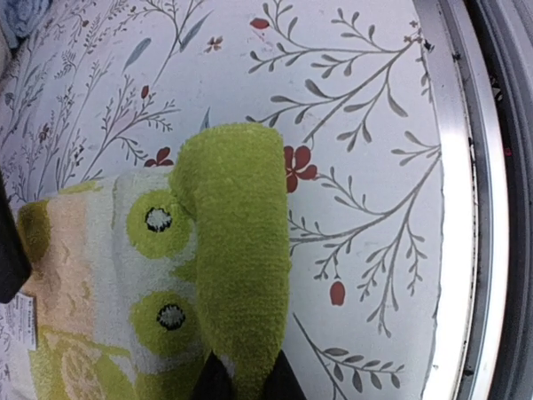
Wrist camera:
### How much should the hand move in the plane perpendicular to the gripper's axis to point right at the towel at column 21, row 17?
left by 25.6 centimeters / up by 18.5 centimeters

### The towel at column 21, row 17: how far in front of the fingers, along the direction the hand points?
23.6 centimeters

